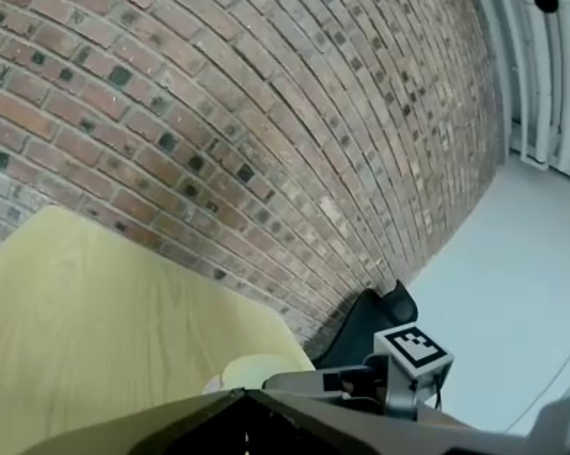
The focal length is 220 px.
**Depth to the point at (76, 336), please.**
5.2in

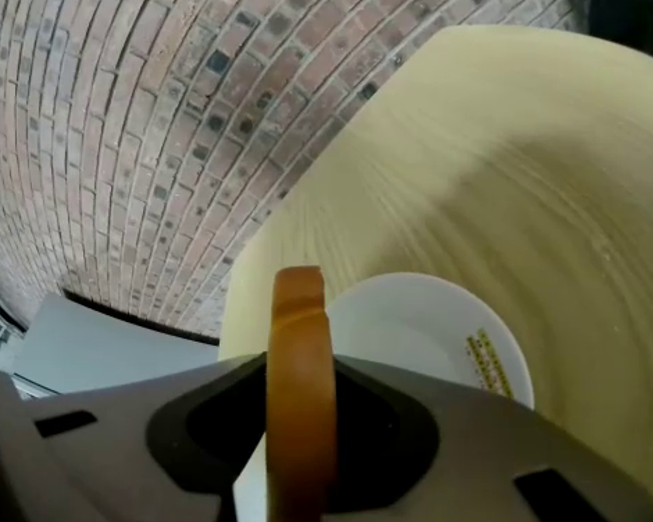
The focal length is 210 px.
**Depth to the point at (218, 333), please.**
50.7in

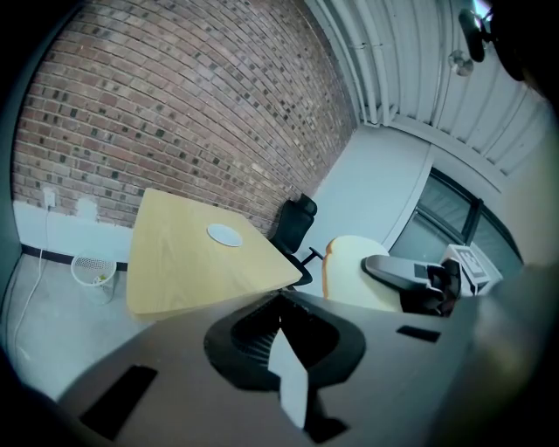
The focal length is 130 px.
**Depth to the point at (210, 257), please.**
14.7in

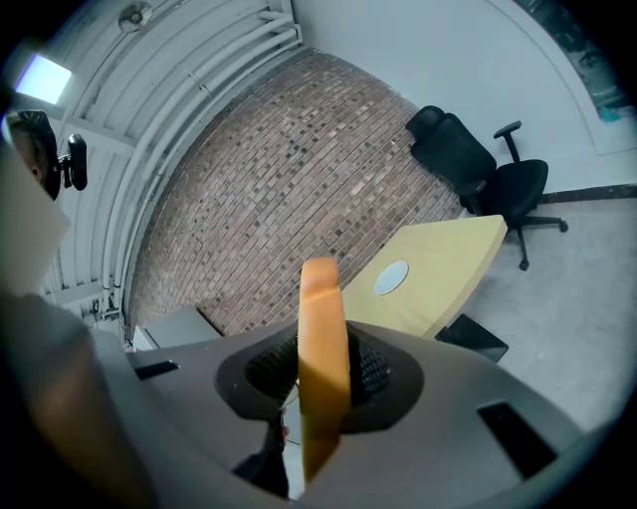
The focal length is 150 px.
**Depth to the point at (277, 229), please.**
42.3in

